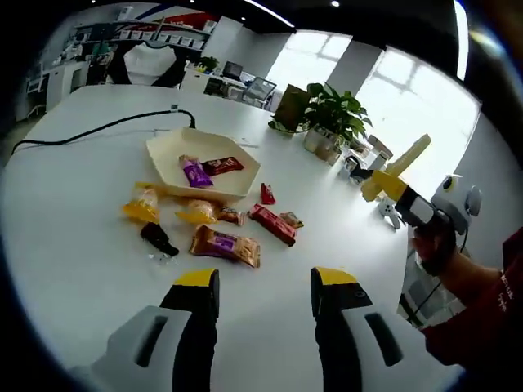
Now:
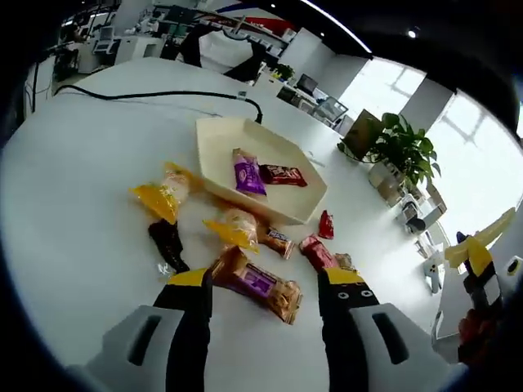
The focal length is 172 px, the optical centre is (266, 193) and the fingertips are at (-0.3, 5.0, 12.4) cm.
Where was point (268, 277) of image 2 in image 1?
[231, 237]
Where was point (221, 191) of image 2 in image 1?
[181, 191]
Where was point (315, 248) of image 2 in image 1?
[261, 213]
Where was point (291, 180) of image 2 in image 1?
[230, 167]
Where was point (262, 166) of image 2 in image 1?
[204, 163]
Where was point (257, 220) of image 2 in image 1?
[212, 204]
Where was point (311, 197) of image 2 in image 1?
[249, 176]
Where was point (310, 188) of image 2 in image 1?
[246, 169]
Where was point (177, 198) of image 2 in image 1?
[153, 206]
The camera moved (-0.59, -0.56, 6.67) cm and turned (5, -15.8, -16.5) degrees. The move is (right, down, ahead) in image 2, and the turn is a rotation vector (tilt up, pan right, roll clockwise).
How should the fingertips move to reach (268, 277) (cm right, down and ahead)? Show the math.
Match in image 1: (231, 237)
Lens distortion: too large to triangulate
Depth by eye: about 12.5 cm
Right of the camera: about 0.2 cm
Down from the camera: about 6.7 cm
From the fingertips = (right, down, depth) - fingertips = (0.2, 6.7, 12.5) - (-0.3, 5.0, 12.4) = (0.5, 1.7, 0.1) cm
Would closing now pinch that exact spot? maybe
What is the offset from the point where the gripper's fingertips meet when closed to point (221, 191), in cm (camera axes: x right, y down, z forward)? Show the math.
Match in image 1: (181, 191)
Lens distortion: too large to triangulate
Depth by eye: about 16.1 cm
Right of the camera: about -4.4 cm
Down from the camera: about -0.2 cm
From the fingertips = (right, down, depth) - fingertips = (-4.4, -0.2, 16.1) - (-0.3, 5.0, 12.4) = (-4.1, -5.2, 3.7) cm
Would closing now pinch that exact spot? no
